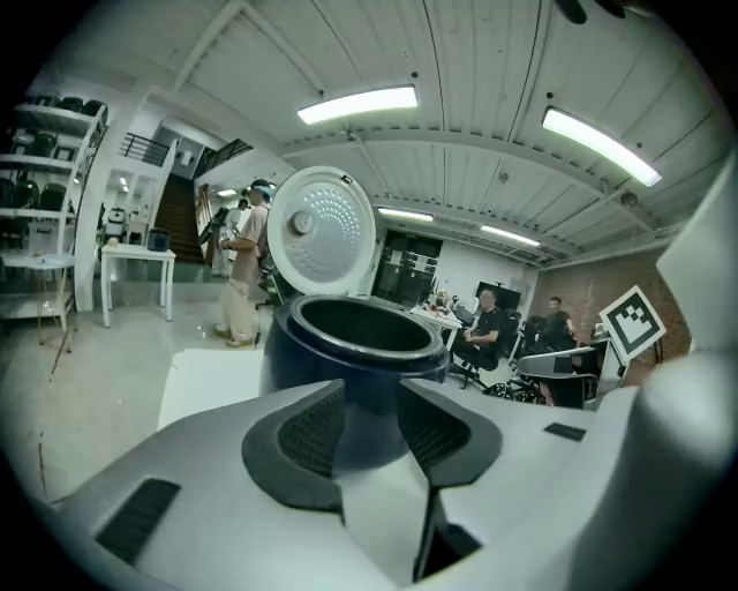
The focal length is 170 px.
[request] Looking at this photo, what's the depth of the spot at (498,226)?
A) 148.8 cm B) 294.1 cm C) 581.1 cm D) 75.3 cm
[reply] B) 294.1 cm
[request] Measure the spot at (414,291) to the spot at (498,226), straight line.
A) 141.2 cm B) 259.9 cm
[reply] B) 259.9 cm
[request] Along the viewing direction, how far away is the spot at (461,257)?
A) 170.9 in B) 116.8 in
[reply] A) 170.9 in
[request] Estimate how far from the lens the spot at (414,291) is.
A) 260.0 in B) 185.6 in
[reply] B) 185.6 in
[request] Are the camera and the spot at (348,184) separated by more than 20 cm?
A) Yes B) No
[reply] A) Yes
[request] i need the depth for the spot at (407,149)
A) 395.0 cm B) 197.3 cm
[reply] B) 197.3 cm
